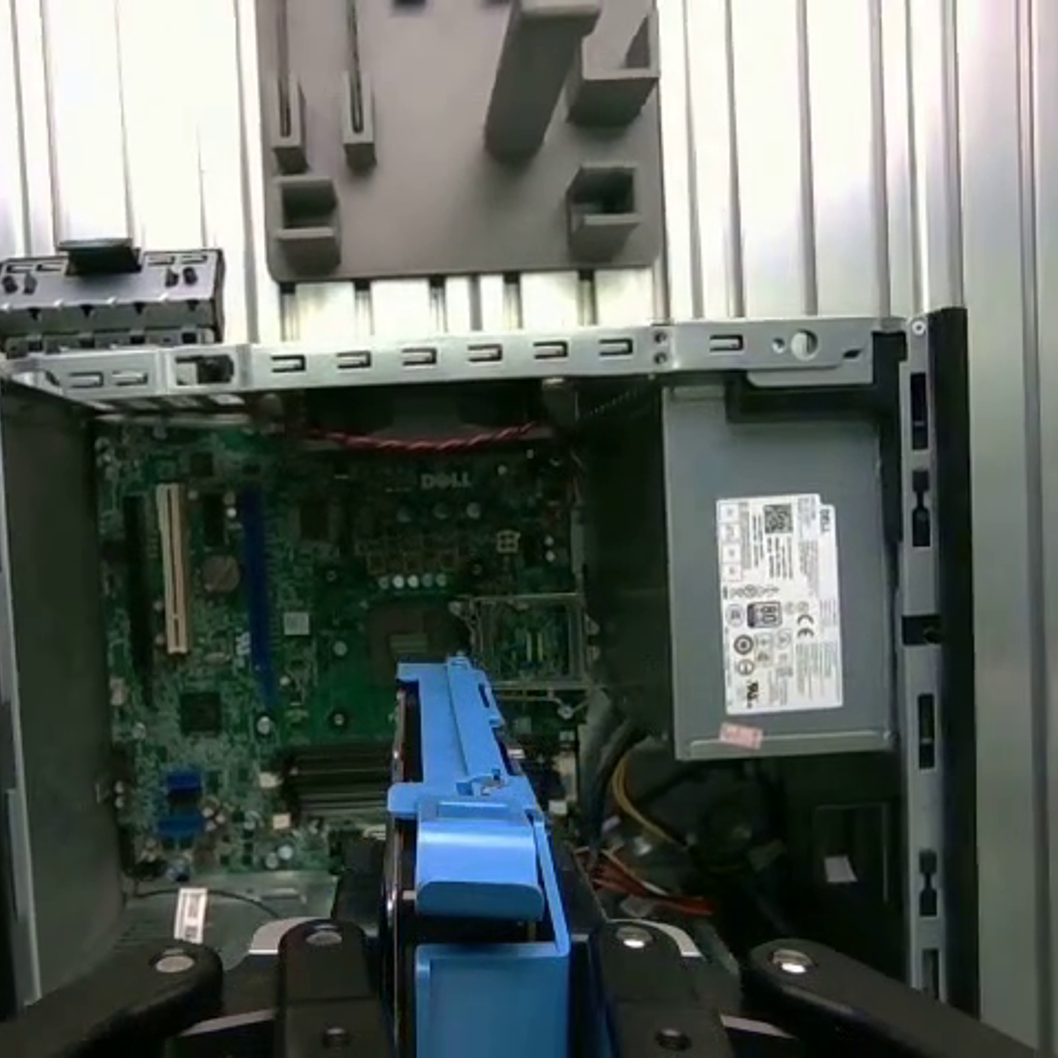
Question: how big is the white sticker at (x=776, y=541) lengthwise
(in centimetres) Round it. Number only.
Answer: 8

